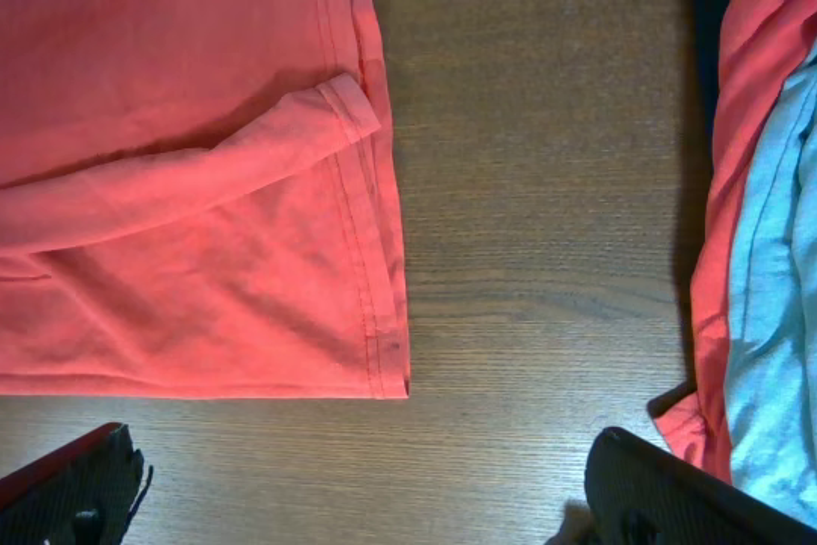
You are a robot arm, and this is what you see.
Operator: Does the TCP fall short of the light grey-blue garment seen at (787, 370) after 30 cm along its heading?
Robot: nope
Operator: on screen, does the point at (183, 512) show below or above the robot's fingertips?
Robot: below
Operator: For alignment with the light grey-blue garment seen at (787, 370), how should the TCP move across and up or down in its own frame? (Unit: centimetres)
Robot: right: 18.9 cm / down: 5.9 cm
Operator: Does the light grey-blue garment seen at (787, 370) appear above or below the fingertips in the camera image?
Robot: above
